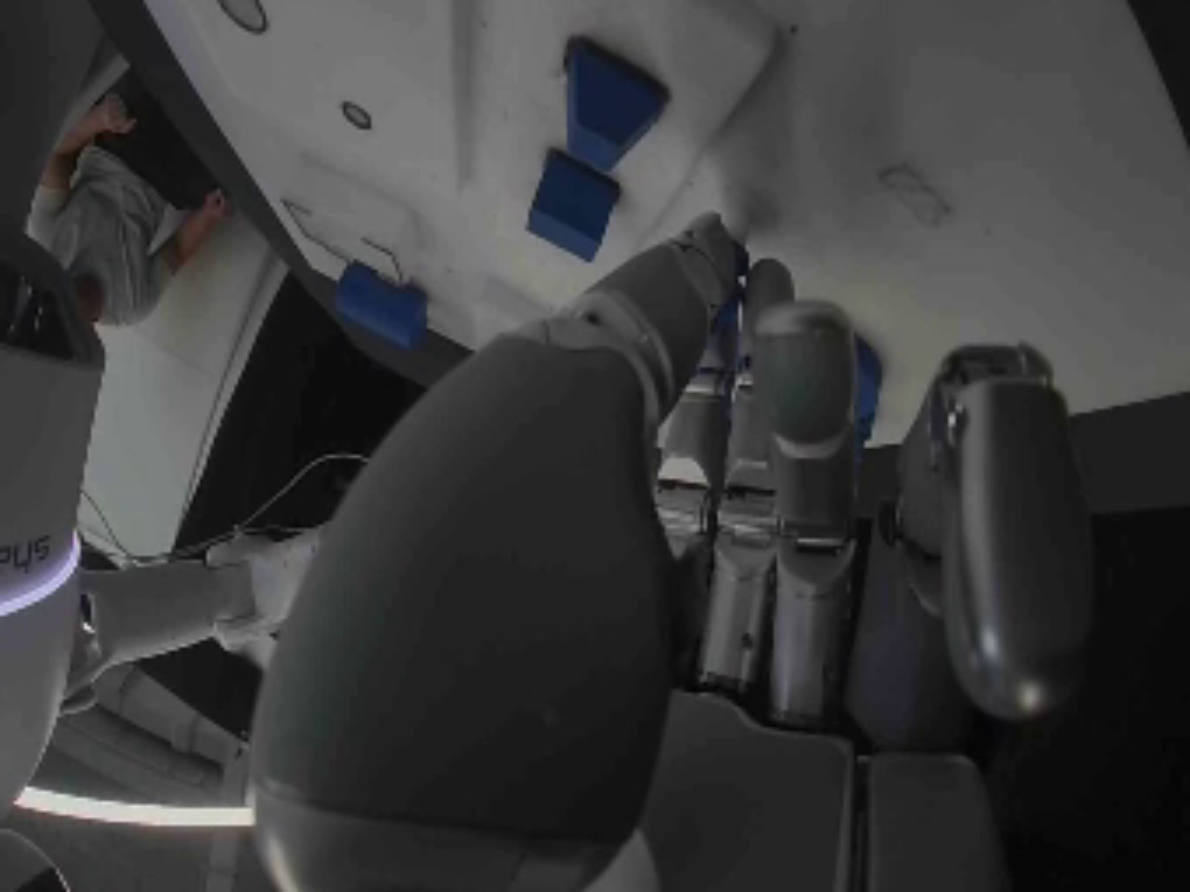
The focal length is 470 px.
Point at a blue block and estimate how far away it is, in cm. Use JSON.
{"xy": [575, 204], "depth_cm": 12.7}
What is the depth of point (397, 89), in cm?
12.5
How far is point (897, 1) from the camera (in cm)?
6.4
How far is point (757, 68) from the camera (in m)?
0.082
